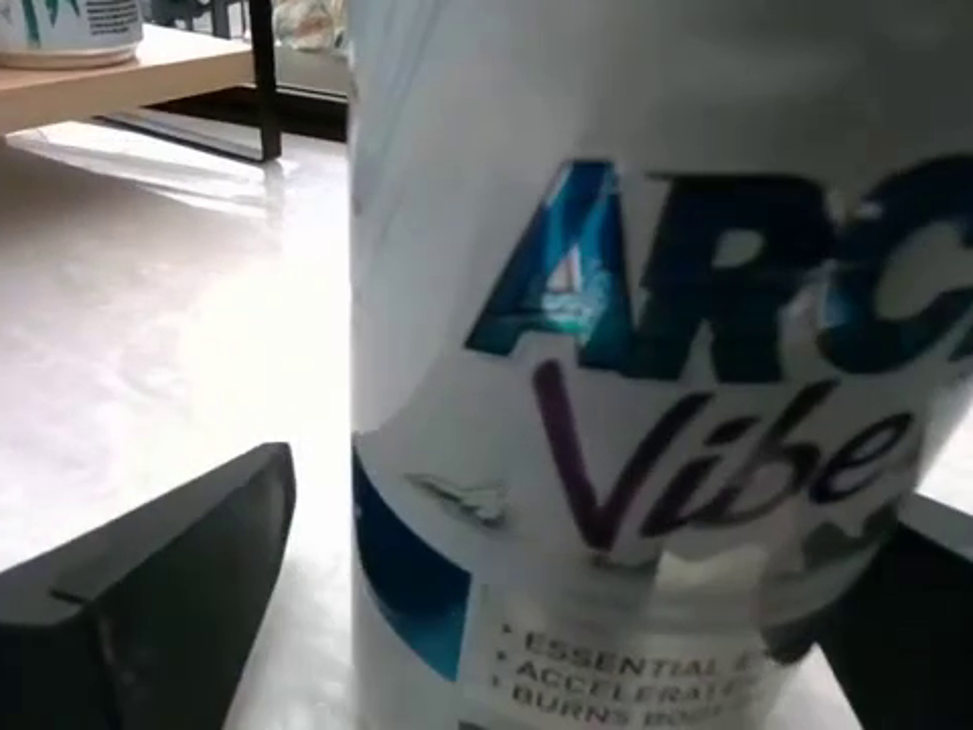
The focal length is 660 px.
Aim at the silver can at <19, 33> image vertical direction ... Up
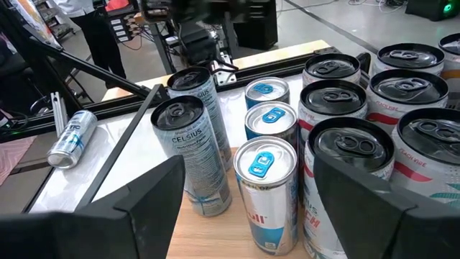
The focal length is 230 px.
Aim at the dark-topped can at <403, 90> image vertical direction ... Up
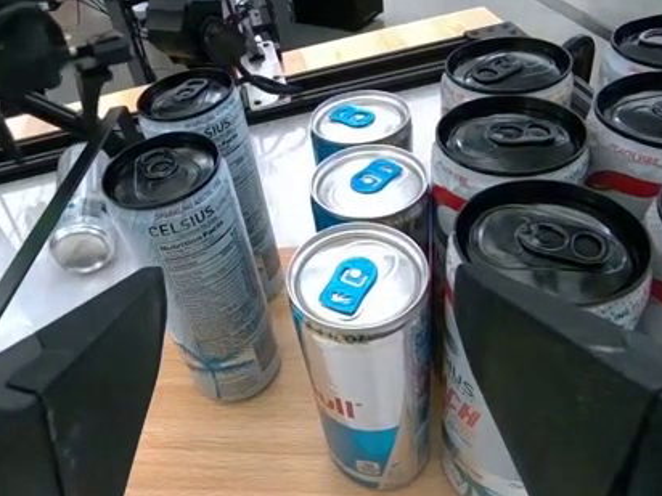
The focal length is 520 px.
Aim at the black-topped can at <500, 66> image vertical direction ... Up
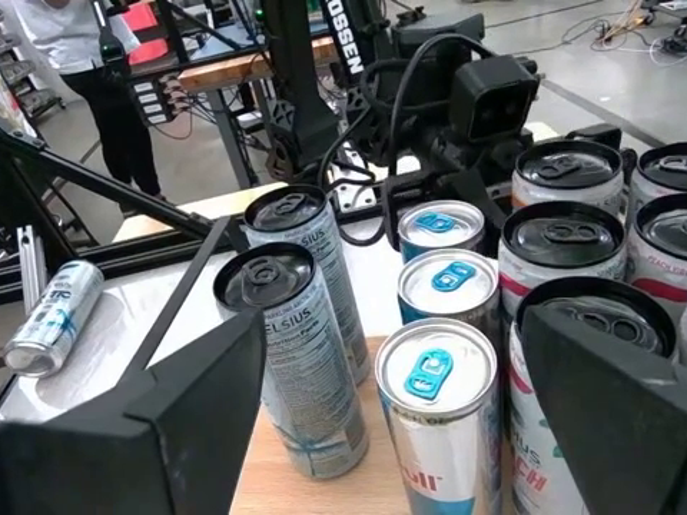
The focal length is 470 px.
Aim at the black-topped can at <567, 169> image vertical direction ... Up
